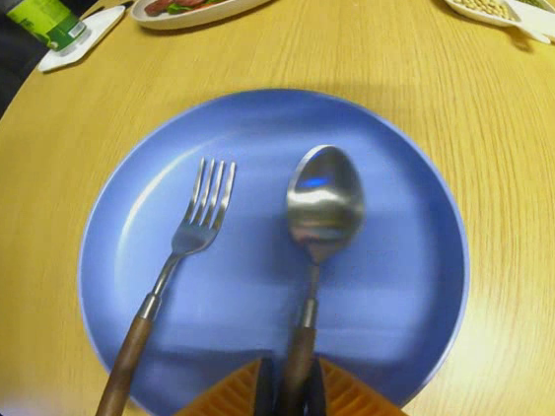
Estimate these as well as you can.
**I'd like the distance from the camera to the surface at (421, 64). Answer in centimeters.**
The depth is 20 cm.

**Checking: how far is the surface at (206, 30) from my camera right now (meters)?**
Somewhere near 0.27 m.

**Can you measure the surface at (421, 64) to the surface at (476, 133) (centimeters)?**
Roughly 8 cm.

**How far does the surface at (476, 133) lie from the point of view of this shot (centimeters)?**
Roughly 17 cm from the viewpoint.

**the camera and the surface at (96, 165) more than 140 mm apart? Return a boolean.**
true

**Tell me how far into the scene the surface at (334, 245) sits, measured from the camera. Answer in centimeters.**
Maybe 15 cm.

